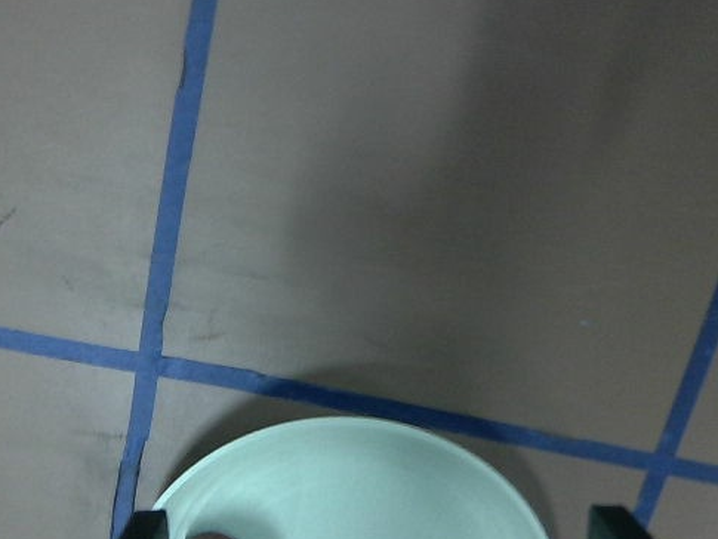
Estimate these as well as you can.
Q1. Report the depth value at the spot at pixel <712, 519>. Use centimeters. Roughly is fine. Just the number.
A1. 33

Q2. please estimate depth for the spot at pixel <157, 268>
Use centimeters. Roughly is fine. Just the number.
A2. 29

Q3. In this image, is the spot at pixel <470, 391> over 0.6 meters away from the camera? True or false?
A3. False

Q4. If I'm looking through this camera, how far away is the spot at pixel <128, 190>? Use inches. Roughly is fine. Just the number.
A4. 11

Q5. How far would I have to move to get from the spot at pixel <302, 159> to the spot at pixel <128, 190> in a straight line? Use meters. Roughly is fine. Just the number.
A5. 0.07

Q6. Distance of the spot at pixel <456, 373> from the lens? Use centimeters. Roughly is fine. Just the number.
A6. 31

